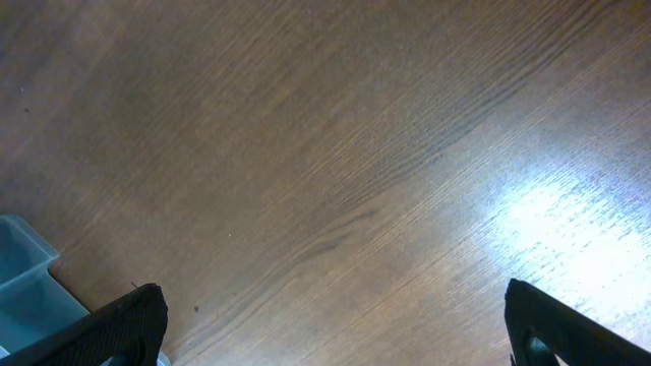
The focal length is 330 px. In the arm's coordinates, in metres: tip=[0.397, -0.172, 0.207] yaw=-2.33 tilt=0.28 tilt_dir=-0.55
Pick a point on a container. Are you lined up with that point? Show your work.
Container: at (24, 275)
Where the gripper would land: (337, 182)
Offset right in the image ≈ -0.314 m
Offset up in the image ≈ -0.099 m
Image right, in the arm's axes = (cos(yaw), sin(yaw)) = (cos(-2.33), sin(-2.33)) = (-0.688, -0.725)
Image up, in the arm's axes = (-sin(yaw), cos(yaw)) = (0.725, -0.688)
Move = offset right × image right + offset up × image up = -0.314 × (-0.688, -0.725) + (-0.099) × (0.725, -0.688) = (0.144, 0.296) m
Target = tip + move = (0.397, -0.172) + (0.144, 0.296) = (0.541, 0.124) m
Length of the move = √(0.144² + 0.296²) = 0.329 m
Lined up (within 0.02 m)? 0.329 ≥ 0.02, so no
